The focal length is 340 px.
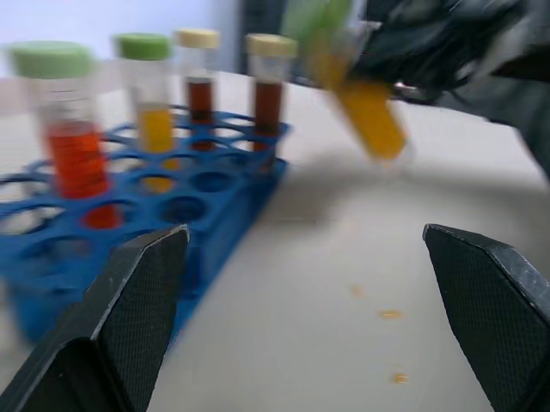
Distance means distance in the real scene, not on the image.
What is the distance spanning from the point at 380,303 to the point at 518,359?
0.454ft

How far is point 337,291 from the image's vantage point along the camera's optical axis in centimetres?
20.2

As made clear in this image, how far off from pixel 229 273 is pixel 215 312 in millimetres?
32

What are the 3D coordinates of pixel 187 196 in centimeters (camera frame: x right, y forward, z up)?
(-5.1, 19.6, 0.6)

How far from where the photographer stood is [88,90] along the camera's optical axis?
0.557 feet

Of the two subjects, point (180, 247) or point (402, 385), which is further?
point (402, 385)

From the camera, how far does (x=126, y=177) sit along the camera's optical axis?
0.697ft

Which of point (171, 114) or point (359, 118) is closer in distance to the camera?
point (359, 118)

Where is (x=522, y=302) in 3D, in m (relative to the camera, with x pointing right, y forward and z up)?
(0.045, 0.061, -0.018)

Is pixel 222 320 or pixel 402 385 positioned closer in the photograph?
pixel 402 385

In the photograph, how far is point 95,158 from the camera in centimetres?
18.6

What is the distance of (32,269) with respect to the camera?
144 mm

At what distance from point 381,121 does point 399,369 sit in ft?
0.46

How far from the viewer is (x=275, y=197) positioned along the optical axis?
293 mm

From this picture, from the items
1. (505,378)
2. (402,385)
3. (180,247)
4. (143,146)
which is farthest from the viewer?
(143,146)

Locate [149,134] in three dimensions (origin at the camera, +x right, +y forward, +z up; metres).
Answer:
(-0.090, 0.241, 0.052)

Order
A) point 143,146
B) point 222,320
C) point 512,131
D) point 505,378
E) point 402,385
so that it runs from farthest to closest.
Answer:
point 512,131
point 143,146
point 222,320
point 402,385
point 505,378

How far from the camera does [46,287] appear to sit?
0.13 meters

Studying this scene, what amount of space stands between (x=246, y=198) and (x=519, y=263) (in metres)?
0.18

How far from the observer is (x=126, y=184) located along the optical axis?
8.13 inches

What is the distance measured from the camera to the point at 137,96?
0.742 feet

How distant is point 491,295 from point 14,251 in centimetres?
17.9
